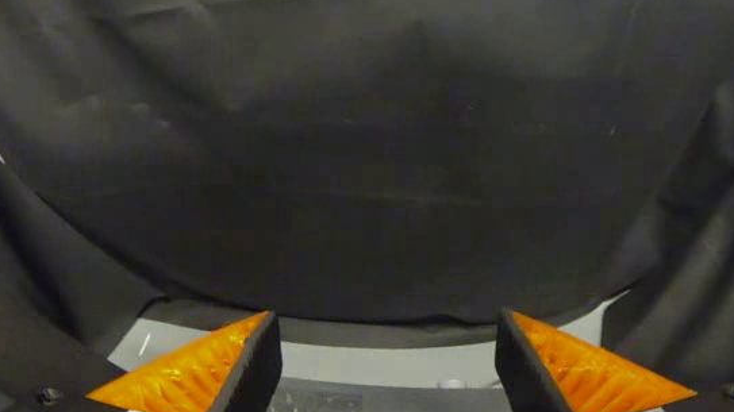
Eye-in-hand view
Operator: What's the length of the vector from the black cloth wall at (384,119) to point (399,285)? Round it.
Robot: roughly 44 cm
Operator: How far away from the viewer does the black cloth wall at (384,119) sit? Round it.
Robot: roughly 64 cm
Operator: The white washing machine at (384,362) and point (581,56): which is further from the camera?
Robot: the white washing machine at (384,362)
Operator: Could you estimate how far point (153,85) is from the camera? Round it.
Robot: roughly 65 cm
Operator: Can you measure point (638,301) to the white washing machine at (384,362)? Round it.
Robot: roughly 63 cm
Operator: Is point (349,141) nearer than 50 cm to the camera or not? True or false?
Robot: false
